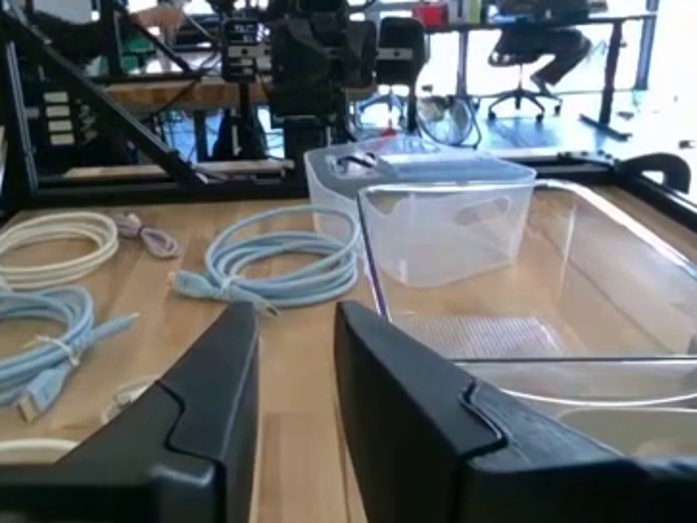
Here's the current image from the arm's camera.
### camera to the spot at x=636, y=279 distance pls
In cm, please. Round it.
It's roughly 56 cm from the lens.

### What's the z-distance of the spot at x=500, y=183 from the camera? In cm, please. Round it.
53 cm.

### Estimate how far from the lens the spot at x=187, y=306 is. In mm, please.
That's 503 mm.

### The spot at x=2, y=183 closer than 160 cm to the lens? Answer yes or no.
Yes.

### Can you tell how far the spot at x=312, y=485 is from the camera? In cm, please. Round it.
About 33 cm from the camera.

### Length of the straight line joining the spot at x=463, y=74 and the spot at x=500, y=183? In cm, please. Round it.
They're about 372 cm apart.

